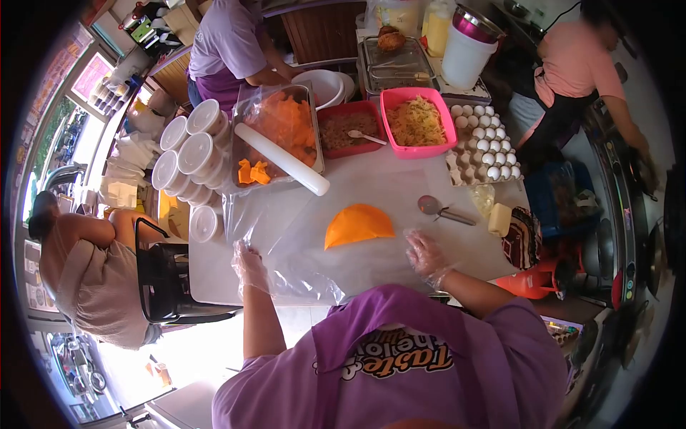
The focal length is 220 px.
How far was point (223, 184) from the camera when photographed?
0.514 m

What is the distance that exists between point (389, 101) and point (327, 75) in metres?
0.409

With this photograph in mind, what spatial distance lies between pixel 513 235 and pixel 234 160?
844mm

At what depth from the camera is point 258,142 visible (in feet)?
1.672

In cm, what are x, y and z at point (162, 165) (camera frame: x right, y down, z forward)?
(-50.7, -14.9, 42.9)

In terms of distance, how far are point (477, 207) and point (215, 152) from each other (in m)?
0.743

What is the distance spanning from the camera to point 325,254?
586mm

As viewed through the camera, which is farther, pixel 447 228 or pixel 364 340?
pixel 447 228

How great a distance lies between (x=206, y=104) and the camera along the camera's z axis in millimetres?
451

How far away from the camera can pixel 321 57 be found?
3.303ft

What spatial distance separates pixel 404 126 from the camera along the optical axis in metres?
0.572

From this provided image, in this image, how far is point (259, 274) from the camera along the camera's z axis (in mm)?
440

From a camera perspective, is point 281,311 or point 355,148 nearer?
point 355,148

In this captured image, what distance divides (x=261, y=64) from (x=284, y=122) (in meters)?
0.264

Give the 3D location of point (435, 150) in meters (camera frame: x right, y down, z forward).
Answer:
(0.232, -0.182, 0.522)

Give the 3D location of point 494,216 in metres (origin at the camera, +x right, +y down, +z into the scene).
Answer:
(0.427, -0.011, 0.535)

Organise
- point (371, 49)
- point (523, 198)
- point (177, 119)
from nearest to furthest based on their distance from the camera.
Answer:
point (177, 119)
point (523, 198)
point (371, 49)

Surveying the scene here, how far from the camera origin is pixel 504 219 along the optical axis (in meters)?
0.515

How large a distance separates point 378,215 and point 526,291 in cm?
95.9

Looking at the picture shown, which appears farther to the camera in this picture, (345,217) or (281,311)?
(281,311)

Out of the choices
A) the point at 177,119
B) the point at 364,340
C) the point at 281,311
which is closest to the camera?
the point at 364,340

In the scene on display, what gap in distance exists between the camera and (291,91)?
552mm

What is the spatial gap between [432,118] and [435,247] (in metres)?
0.373
